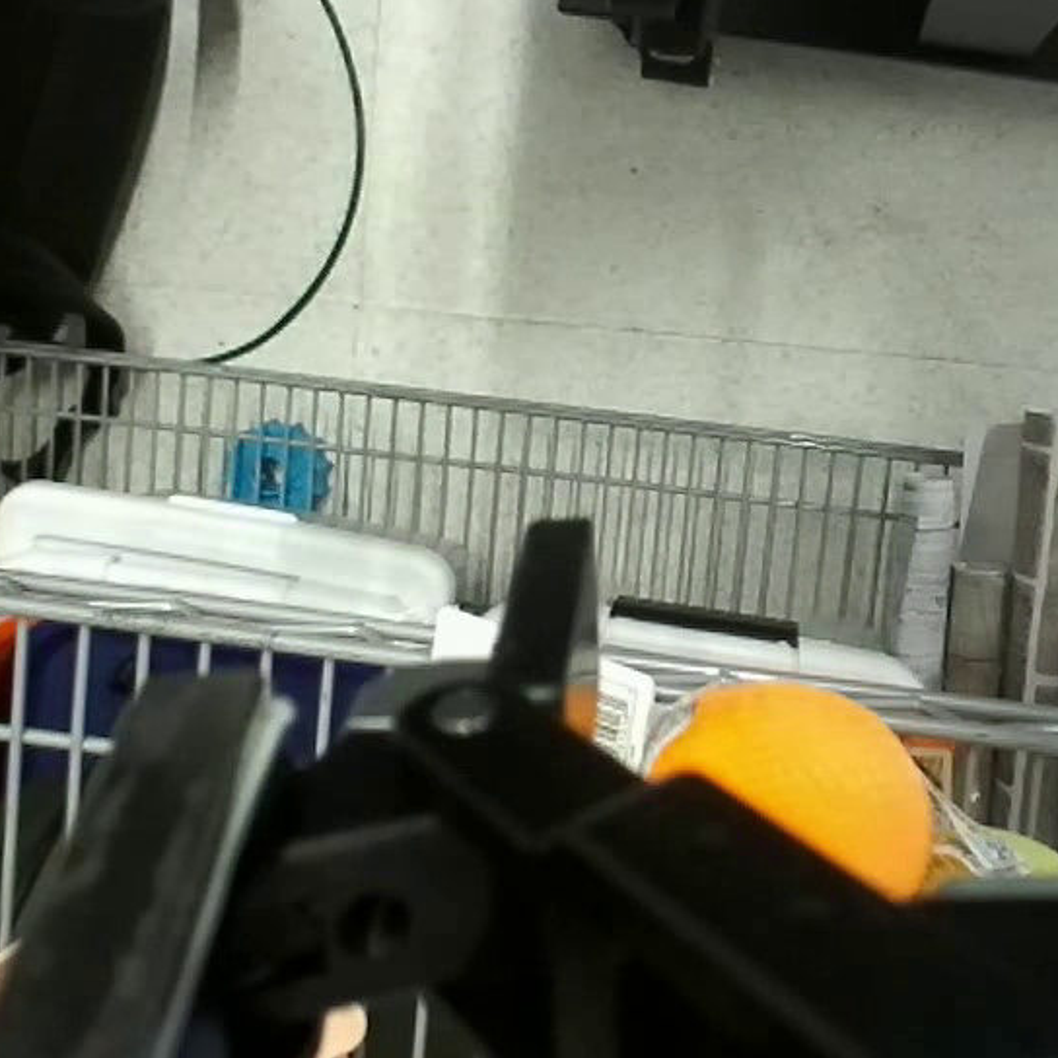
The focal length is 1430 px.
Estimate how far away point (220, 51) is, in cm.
117.6
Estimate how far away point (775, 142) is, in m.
1.129
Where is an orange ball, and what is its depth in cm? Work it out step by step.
Pixel: (784, 743)
Edge pixels: (690, 709), (933, 829)
Apparent size = sqrt((933 - 690)**2 + (829 - 709)**2) = 271 px
Actual size ~ 7.2 cm
Depth = focal length * actual size / apparent size = 1430 * 7.2 / 271 = 38.0 cm
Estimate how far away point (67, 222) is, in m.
1.082
